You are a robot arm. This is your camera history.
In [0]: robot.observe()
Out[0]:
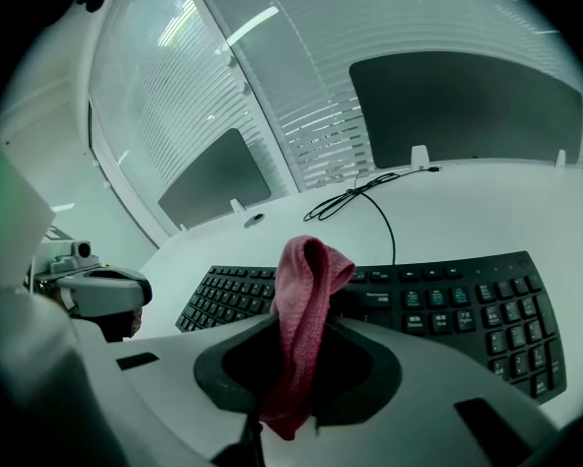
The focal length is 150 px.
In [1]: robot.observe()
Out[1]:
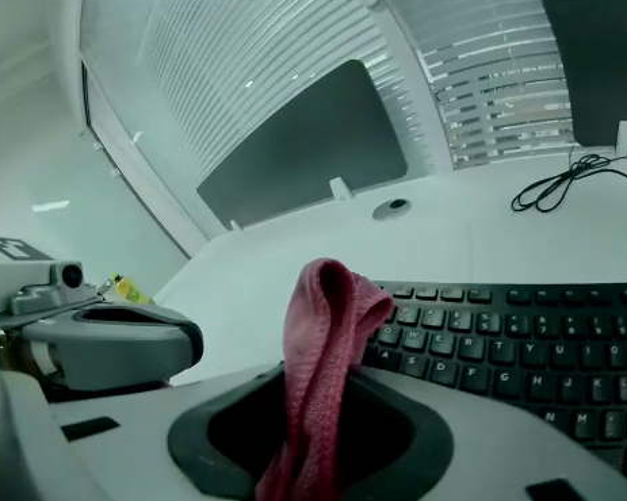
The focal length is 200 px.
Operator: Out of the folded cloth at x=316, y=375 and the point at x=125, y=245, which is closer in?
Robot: The folded cloth at x=316, y=375
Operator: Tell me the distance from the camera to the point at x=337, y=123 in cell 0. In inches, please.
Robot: Approximately 12.0 inches
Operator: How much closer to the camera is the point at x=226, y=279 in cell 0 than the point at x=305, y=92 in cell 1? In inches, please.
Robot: 5.3 inches
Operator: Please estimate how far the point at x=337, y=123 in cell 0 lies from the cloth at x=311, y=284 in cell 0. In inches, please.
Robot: Approximately 15.0 inches
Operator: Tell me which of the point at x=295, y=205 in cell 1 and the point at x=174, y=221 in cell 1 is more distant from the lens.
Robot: The point at x=174, y=221 in cell 1
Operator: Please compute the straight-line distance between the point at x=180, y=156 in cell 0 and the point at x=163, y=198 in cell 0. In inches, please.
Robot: Approximately 11.7 inches
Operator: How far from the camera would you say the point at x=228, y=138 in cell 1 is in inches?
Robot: Approximately 23.4 inches
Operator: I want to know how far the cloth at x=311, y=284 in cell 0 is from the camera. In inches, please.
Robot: Approximately 3.7 inches
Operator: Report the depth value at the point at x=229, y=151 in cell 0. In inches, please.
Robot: Approximately 15.9 inches
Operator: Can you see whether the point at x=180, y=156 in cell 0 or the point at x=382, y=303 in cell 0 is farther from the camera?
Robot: The point at x=180, y=156 in cell 0
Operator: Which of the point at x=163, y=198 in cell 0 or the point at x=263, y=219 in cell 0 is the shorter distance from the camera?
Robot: The point at x=263, y=219 in cell 0
